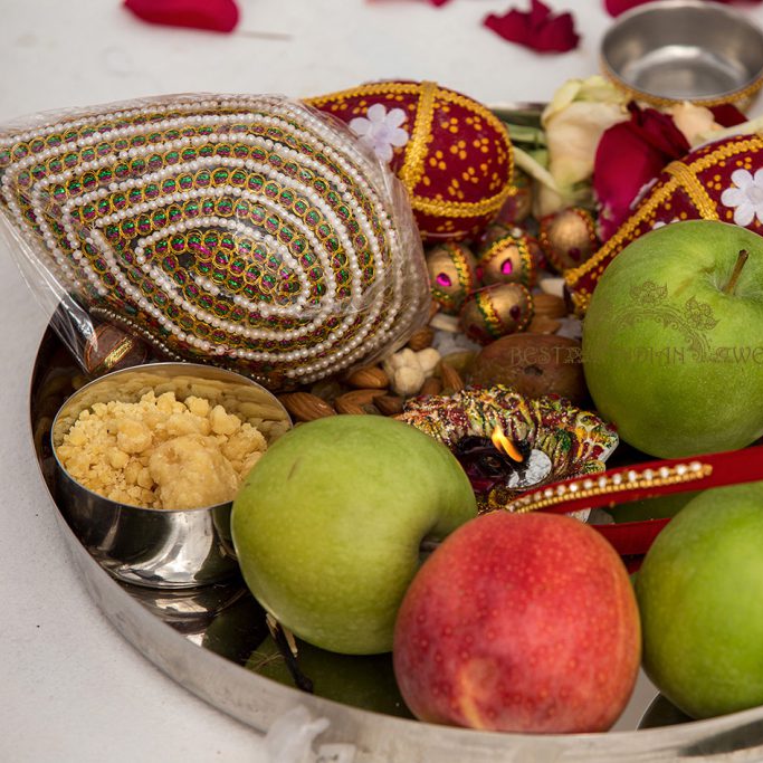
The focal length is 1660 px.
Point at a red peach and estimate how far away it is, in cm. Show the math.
Position in the image: (520, 628)
Edges: (393, 641), (638, 614)
Size in the image = √((638 - 393)² + (641 - 614)²) = 246 px
Physical size ≈ 7.0 cm
Depth = focal length × physical size / size in the image = 1660 × 7.0 / 246 = 47.2 cm
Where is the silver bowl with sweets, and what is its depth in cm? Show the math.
Position in the image: (161, 468)
Edges: (111, 573), (209, 368)
Size in the image = √((209 - 111)² + (573 - 368)²) = 227 px
Physical size ≈ 7.6 cm
Depth = focal length × physical size / size in the image = 1660 × 7.6 / 227 = 55.6 cm
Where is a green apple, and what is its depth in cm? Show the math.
Position in the image: (345, 525)
Edges: (279, 621), (415, 429)
Size in the image = √((415 - 279)² + (621 - 429)²) = 235 px
Physical size ≈ 7.1 cm
Depth = focal length × physical size / size in the image = 1660 × 7.1 / 235 = 50.2 cm
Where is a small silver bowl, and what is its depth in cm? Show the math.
Position in the image: (148, 527)
Edges: (132, 582), (193, 365)
Size in the image = √((193 - 132)² + (582 - 365)²) = 225 px
Physical size ≈ 7.5 cm
Depth = focal length × physical size / size in the image = 1660 × 7.5 / 225 = 55.3 cm
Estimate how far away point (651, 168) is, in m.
0.651
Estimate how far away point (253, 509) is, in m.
0.498
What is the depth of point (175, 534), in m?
0.535
